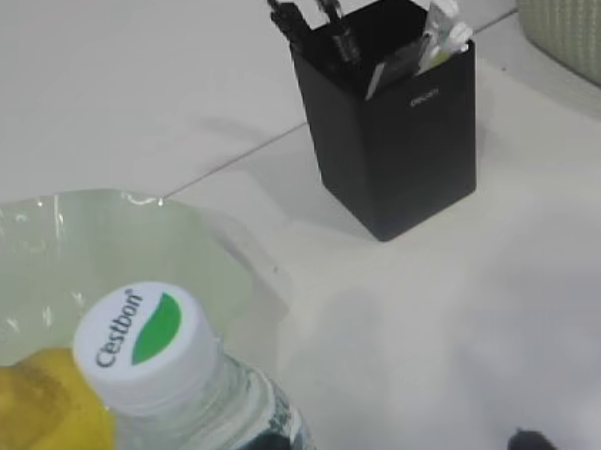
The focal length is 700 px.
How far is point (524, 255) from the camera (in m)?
0.41
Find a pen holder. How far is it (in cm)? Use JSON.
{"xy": [394, 150], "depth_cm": 38.2}
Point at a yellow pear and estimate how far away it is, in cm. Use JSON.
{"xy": [33, 427], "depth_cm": 29.7}
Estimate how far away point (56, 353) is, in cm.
32.8
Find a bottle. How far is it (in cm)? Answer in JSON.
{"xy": [186, 403], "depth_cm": 18.2}
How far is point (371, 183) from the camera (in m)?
0.39
